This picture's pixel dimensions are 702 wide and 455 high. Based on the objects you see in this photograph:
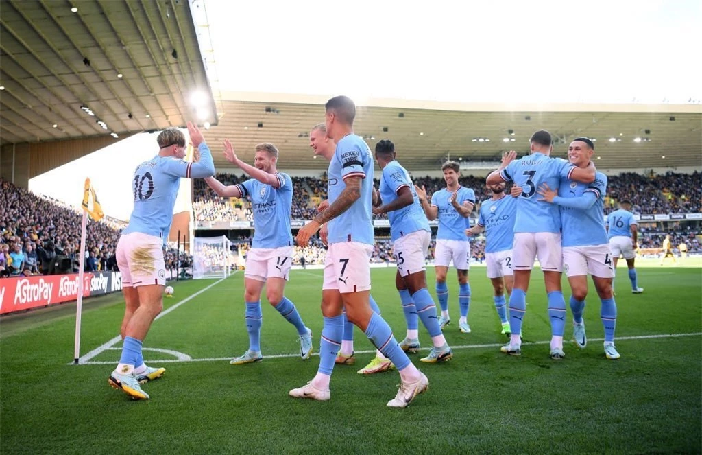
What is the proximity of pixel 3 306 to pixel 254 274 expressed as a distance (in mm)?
7288

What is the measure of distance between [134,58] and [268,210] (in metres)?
18.3

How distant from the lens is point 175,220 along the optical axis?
36.9m

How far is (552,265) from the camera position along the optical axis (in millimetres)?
4863

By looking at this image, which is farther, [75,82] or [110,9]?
[75,82]

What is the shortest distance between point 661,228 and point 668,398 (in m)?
61.1

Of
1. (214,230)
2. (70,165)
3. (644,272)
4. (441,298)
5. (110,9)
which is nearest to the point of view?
(441,298)

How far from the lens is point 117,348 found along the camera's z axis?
5617 mm

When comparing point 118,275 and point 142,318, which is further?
point 118,275

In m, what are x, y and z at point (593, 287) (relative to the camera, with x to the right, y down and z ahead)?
(7.19, 1.77, 14.05)

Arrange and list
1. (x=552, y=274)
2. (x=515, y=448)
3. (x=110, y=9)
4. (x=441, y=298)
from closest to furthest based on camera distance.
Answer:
(x=515, y=448) < (x=552, y=274) < (x=441, y=298) < (x=110, y=9)

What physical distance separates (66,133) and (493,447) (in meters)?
32.8

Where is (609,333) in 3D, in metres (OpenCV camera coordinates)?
(2.61, 1.07, 4.79)

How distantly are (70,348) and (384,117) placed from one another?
33.1 m

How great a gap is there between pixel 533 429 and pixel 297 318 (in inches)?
110

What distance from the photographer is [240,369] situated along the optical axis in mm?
4434

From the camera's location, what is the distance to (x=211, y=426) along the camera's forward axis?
2859mm

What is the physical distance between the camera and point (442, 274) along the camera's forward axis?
6.64 metres

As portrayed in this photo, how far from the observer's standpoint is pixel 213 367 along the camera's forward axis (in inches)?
179

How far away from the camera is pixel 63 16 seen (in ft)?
53.3

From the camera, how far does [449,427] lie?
2760 mm

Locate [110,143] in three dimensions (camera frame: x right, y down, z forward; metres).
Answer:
(-15.27, -5.30, 30.02)
